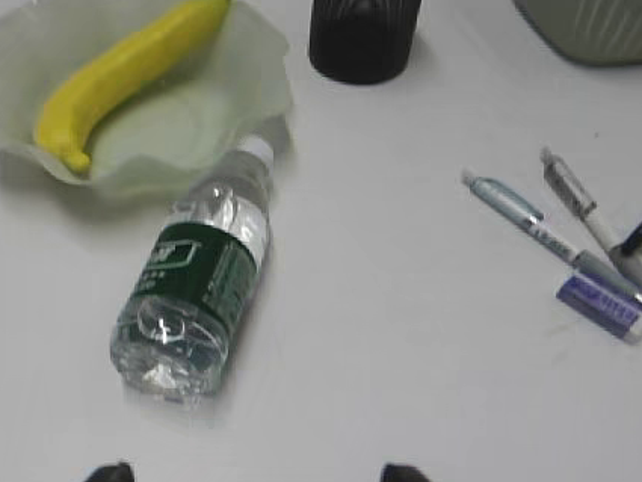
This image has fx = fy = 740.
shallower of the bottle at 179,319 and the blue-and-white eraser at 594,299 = the bottle
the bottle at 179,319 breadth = 0.06 m
